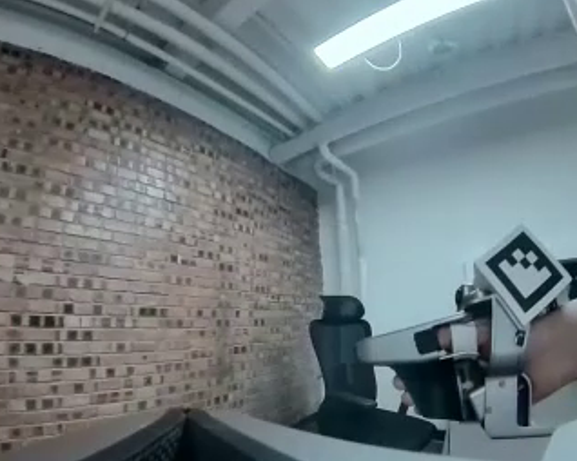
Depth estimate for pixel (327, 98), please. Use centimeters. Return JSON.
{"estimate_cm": 268}
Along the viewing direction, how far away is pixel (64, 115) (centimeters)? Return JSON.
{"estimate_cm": 102}
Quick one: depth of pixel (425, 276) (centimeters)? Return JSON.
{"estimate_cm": 234}
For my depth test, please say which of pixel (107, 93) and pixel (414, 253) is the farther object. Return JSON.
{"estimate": "pixel (414, 253)"}
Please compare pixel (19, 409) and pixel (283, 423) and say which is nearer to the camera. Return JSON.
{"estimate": "pixel (19, 409)"}
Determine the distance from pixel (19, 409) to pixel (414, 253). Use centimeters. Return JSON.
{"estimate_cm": 284}
